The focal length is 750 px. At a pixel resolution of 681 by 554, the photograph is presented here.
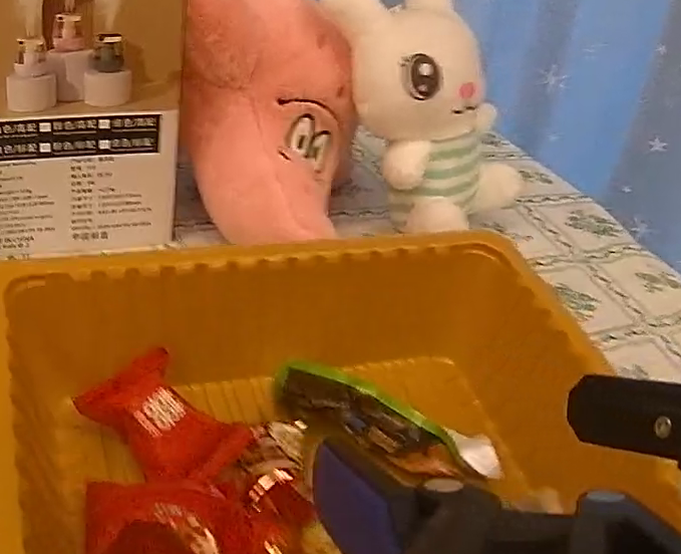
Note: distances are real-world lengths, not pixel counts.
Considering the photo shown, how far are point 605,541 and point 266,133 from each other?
40.4cm

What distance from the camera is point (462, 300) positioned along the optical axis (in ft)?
1.327

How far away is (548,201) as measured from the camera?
63.2 cm

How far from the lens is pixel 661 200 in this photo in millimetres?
900

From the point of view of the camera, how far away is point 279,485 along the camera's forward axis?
281mm

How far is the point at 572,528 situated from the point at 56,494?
0.792ft

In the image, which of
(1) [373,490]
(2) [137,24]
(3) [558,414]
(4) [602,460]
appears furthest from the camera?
(2) [137,24]

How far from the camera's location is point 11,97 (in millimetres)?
381

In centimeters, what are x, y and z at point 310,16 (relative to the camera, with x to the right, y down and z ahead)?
(-1.5, -17.2, 48.0)

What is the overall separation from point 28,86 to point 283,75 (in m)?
0.163

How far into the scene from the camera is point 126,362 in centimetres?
34.1

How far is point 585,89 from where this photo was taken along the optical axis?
82.7cm

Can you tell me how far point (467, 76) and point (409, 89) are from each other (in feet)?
0.170

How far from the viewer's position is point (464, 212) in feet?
1.740

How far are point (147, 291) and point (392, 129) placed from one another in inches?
8.78

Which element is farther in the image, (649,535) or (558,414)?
(558,414)

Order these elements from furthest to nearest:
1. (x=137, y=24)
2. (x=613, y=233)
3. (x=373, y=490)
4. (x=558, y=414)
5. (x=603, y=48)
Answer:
(x=603, y=48) → (x=613, y=233) → (x=137, y=24) → (x=558, y=414) → (x=373, y=490)

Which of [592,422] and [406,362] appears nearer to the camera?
[592,422]

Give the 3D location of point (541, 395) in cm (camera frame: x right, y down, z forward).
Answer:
(10.1, 5.7, 36.1)

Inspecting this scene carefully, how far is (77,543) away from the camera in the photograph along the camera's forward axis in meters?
0.275

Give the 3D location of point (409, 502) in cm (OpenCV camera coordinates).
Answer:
(1.1, 3.2, 10.4)

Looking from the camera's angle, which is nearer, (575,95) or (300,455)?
(300,455)

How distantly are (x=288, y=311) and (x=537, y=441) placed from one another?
0.140 m
